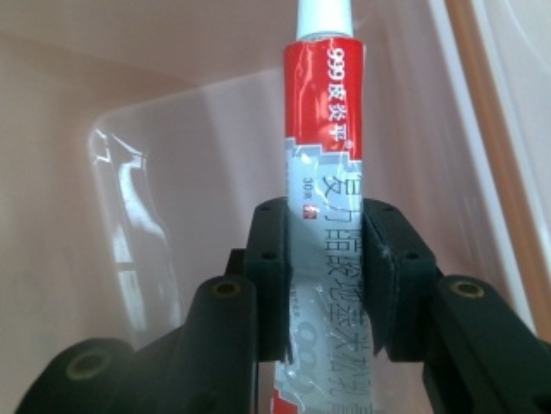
Input: The spot at pixel (393, 342) or the spot at pixel (167, 309), which one's closer? Tell me briefly.
Output: Going with the spot at pixel (393, 342).
Input: What's the camera's distance to the spot at pixel (37, 109)? (in inches) Tell me briefly.
Output: Depth: 6.7 inches.
Input: What is the depth value of the spot at pixel (164, 280)? (in inches) Tell me briefly.
Output: It's about 8.4 inches away.
